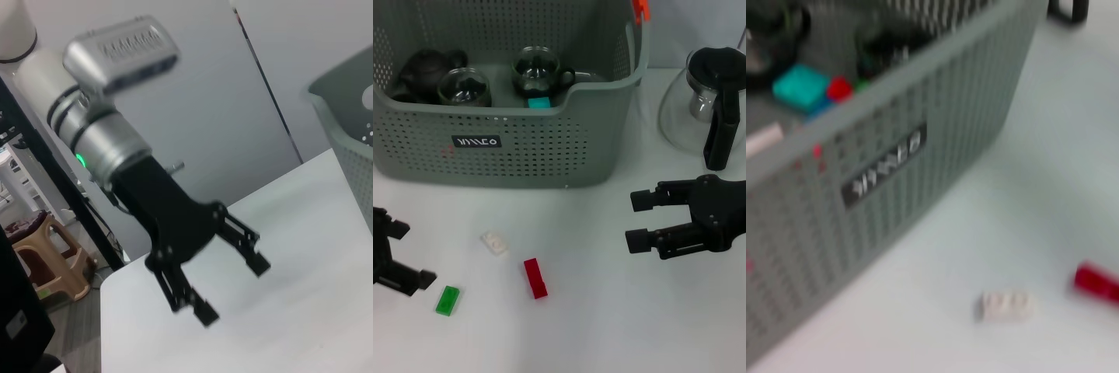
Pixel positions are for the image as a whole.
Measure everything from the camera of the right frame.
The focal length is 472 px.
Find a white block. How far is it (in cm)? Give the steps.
Position in the image: (1006, 304)
Opposite edges: (1008, 291), (1008, 320)
Size in pixels = 320 − 291 = 29 px
Actual size ≈ 1.8 cm
Distance = focal length × actual size / size in pixels = 472 × 1.8 / 29 = 29.3 cm
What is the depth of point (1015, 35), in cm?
28.3
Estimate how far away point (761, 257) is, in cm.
19.5
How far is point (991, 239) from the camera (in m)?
0.329
